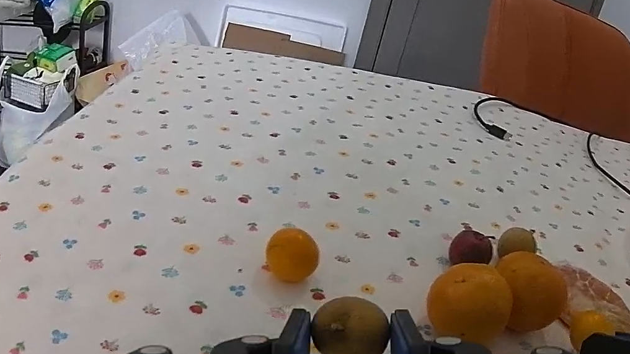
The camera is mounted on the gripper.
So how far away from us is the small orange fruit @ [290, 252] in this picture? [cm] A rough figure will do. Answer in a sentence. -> The estimated depth of the small orange fruit @ [290, 252] from the camera is 21 cm.
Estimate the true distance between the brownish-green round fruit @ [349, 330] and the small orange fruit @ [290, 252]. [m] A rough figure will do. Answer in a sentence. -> The segment joining the brownish-green round fruit @ [349, 330] and the small orange fruit @ [290, 252] has a length of 0.08 m.
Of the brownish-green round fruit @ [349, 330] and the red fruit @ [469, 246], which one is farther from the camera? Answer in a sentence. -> When the red fruit @ [469, 246] and the brownish-green round fruit @ [349, 330] are compared by camera distance, the farther is the red fruit.
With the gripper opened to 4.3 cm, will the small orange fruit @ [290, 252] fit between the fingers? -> Yes
